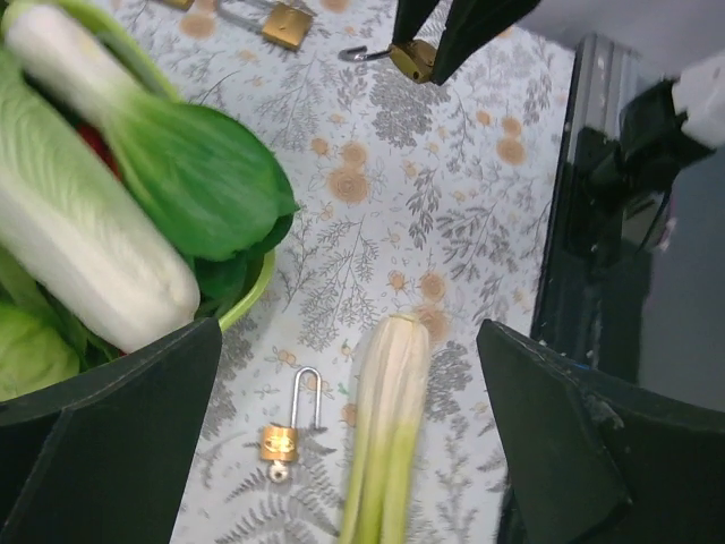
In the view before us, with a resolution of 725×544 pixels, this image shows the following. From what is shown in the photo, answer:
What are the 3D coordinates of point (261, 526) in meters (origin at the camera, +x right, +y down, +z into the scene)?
(-0.074, 0.199, 0.350)

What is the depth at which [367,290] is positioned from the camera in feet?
1.45

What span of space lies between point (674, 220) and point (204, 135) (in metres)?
0.58

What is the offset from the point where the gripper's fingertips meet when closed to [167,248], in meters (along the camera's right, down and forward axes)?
(-0.124, -0.036, 0.149)

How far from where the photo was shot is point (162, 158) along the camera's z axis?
0.980 ft

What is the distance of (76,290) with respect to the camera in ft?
0.86

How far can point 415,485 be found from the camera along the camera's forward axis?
0.39 metres

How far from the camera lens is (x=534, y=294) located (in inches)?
18.97

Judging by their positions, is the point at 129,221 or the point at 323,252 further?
the point at 323,252

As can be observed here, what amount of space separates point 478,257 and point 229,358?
27.8 cm

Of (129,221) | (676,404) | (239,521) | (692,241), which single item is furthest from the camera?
(692,241)

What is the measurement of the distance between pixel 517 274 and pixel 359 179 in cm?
20.2

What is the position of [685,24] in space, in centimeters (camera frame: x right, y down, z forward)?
(47.2, -35.8, 62.5)

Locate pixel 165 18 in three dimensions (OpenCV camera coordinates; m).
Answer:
(-0.219, -0.300, 0.512)

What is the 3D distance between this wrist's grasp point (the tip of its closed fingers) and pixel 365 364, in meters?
0.25

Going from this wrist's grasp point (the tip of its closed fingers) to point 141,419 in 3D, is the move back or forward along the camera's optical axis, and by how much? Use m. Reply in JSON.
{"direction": "back", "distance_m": 0.055}

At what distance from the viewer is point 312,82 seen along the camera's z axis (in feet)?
1.72

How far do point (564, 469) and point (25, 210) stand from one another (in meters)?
0.29

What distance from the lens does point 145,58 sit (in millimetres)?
387

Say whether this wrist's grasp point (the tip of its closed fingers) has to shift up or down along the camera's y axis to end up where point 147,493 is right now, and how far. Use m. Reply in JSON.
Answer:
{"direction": "down", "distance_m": 0.030}

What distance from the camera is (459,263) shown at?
47.6 cm

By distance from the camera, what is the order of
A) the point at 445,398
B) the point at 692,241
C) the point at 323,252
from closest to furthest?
the point at 445,398
the point at 323,252
the point at 692,241

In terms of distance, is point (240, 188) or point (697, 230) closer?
point (240, 188)

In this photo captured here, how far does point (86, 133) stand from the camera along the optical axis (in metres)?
0.32

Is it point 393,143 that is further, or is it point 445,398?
point 393,143

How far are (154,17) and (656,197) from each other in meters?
0.66

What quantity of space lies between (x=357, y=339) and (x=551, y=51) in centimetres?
52.4
